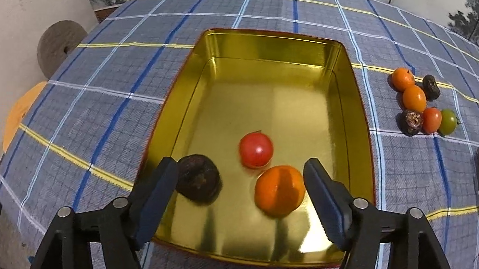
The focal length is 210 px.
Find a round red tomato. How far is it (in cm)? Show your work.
Pixel: (256, 150)
Endpoints: (252, 132), (260, 168)
Span in the image = √((260 - 252)² + (168 - 132)²) = 37 px
Physical span ≈ 3.2 cm
Depth = focal length · physical span / span in the image = 210 · 3.2 / 37 = 18.2 cm
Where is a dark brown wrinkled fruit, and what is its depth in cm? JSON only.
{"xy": [198, 183], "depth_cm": 15.5}
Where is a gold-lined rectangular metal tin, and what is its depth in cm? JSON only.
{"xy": [336, 64], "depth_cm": 24.5}
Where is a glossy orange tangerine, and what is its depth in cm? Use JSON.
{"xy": [280, 191], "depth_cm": 14.3}
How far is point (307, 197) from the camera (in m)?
0.168
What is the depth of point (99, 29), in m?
0.387
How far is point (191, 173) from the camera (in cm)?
15.7
